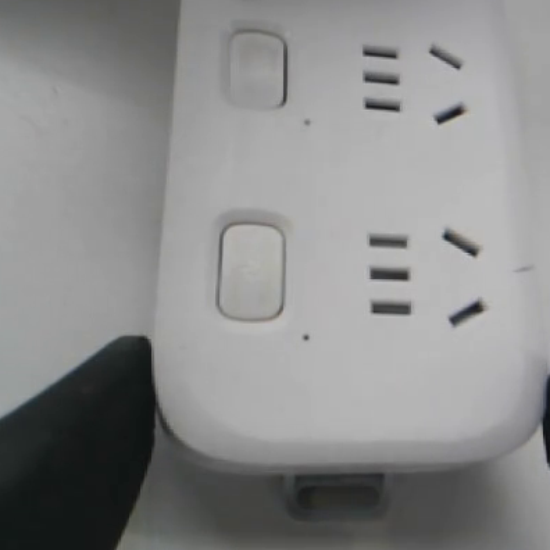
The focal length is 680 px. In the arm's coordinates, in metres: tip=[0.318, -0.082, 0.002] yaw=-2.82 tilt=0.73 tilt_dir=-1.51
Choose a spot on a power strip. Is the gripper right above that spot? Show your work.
Power strip: at (352, 389)
Where the gripper would land: (358, 413)
Gap right in the image ≈ -0.005 m
Gap up in the image ≈ 0.002 m
Image right, in the arm's axes = (cos(yaw), sin(yaw)) = (cos(-2.82), sin(-2.82)) = (-0.949, -0.316)
Image up, in the arm's axes = (-sin(yaw), cos(yaw)) = (0.316, -0.949)
Move = gap right × image right + gap up × image up = -0.005 × (-0.949, -0.316) + 0.002 × (0.316, -0.949) = (0.005, 0.000) m
New position = tip + move = (0.318, -0.082) + (0.005, 0.000) = (0.323, -0.082) m
Length of the move = √(0.005² + 0.000²) = 0.005 m
Lined up (within 0.02 m)? 0.005 < 0.02, so yes
